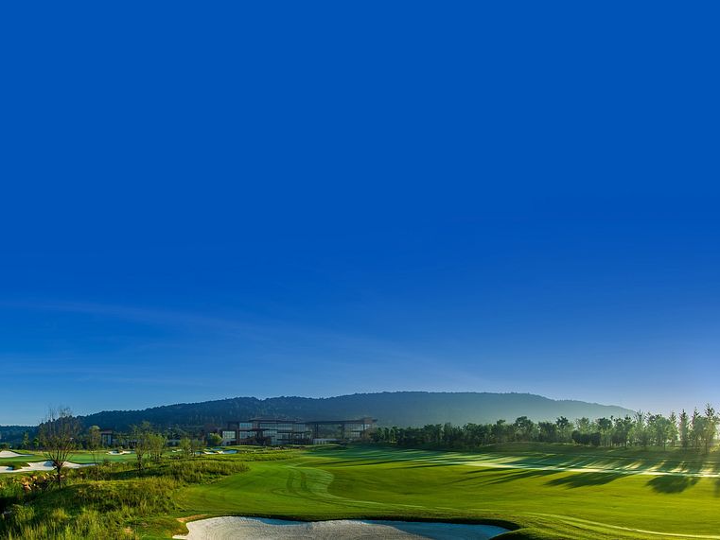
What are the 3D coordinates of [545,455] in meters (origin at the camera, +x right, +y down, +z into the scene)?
(20.79, 20.96, 70.36)

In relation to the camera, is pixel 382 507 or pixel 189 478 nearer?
pixel 382 507

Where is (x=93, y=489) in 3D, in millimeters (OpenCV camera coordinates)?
(-13549, 11149, 30091)

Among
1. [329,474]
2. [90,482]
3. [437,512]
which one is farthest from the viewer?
[329,474]

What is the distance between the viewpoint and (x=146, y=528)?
891 inches

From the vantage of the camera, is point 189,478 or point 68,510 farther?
point 189,478

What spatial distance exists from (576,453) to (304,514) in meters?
55.5

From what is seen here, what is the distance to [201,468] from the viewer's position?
43104 mm

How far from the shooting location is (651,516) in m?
25.0

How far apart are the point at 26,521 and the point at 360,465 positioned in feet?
112

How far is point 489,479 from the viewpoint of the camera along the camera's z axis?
41.8 meters

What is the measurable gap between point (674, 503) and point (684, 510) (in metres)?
2.27

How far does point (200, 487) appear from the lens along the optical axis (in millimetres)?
35100

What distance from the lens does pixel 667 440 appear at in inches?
3250

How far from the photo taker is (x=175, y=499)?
96.5 feet

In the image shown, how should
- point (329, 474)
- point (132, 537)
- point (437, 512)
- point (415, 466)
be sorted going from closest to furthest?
point (132, 537)
point (437, 512)
point (329, 474)
point (415, 466)

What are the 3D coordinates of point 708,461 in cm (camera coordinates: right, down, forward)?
(3382, 1867, 6190)

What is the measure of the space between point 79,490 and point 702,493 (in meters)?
32.6

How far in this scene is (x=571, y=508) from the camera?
90.5 feet

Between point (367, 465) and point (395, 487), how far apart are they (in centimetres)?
1796

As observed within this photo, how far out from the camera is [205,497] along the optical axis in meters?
30.6

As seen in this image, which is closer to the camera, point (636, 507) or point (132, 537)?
point (132, 537)

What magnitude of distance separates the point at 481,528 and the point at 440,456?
5108cm
